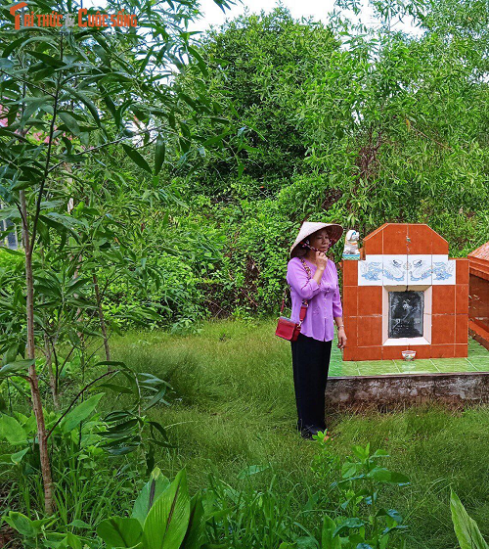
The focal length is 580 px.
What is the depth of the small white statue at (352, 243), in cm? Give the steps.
Opposite edges: (351, 229), (351, 260)
Real span ≈ 28.3 cm
Span in the image = 260 - 229 = 31 px
Depth = focal length · real span / span in the image = 580 · 28.3 / 31 = 529.5 cm
